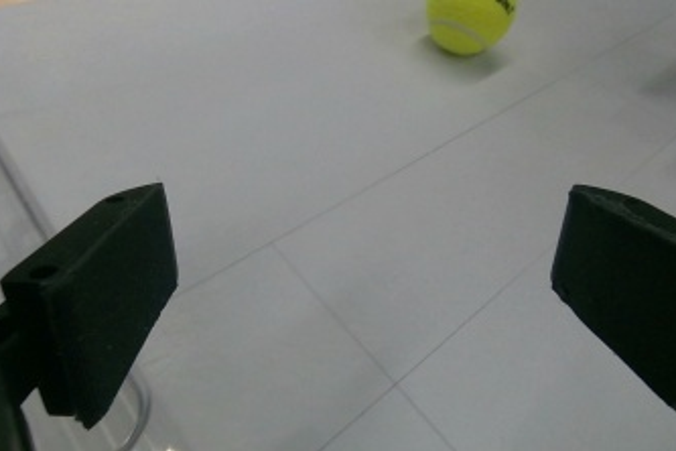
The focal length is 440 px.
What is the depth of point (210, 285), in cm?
20.6
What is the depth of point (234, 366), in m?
0.184
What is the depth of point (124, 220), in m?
0.078
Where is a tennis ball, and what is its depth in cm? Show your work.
Position in the image: (469, 23)
Edges: (429, 27), (508, 27)
Apparent size = 508 - 429 = 79 px
True size ~ 5.8 cm
Distance = focal length * true size / apparent size = 440 * 5.8 / 79 = 32.3 cm
